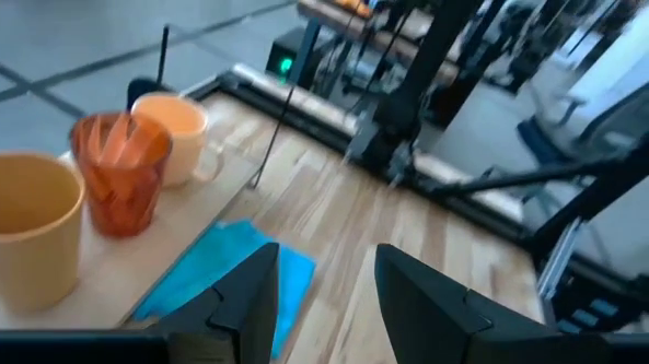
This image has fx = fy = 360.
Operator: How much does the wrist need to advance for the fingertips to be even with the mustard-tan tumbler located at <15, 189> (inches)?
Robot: 6.5 inches ahead.
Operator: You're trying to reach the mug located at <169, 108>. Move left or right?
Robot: For the mug located at <169, 108>, it's left.
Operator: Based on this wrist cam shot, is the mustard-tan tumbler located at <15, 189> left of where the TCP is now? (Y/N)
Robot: Y
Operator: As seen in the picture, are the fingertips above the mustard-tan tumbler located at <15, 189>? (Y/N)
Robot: N.
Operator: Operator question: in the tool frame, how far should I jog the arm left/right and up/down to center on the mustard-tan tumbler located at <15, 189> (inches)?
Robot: The gripper should go 9.3 inches left and 1.2 inches down.
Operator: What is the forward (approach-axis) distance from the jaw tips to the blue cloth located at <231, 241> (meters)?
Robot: Looks like 0.323 meters.
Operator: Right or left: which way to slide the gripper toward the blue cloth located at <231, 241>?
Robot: Left!
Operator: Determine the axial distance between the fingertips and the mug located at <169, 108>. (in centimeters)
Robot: Roughly 36.2 centimeters ahead of the tips.
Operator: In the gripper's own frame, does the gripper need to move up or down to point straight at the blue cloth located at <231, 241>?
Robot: For pointing at the blue cloth located at <231, 241>, the required vertical shift in the end effector's frame is down.
